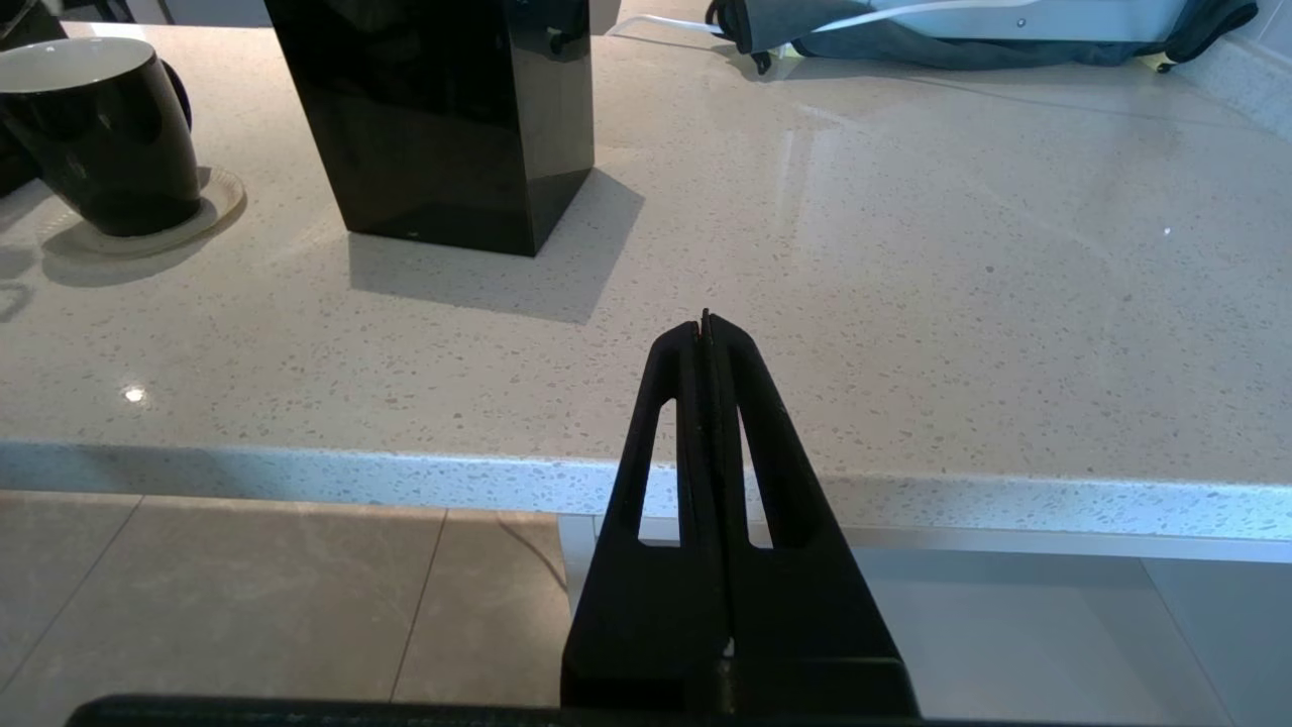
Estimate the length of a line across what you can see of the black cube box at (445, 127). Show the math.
True span ≈ 17.0 cm
Opposite edges: (311, 127), (591, 127)
Span in the image = 591 - 311 = 280 px
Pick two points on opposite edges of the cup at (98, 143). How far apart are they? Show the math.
True span ≈ 11.9 cm
Opposite edges: (86, 38), (109, 234)
Span in the image = sqrt((109 - 86)^2 + (234 - 38)^2) = 197 px
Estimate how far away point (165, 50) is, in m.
0.64
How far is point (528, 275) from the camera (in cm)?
37.9
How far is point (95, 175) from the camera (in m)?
0.37
